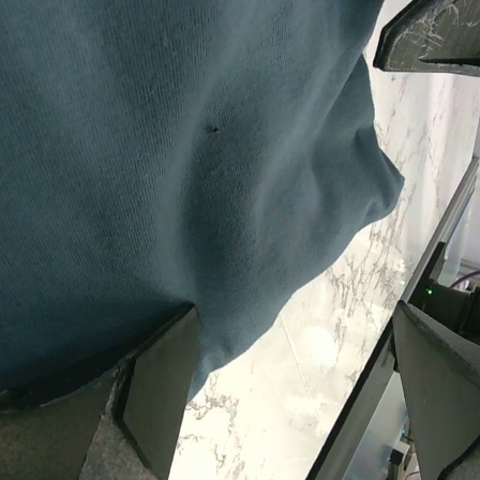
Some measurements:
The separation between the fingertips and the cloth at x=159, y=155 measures 71 millimetres.
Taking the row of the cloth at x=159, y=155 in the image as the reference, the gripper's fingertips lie below it.
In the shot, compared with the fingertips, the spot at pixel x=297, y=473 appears lower.
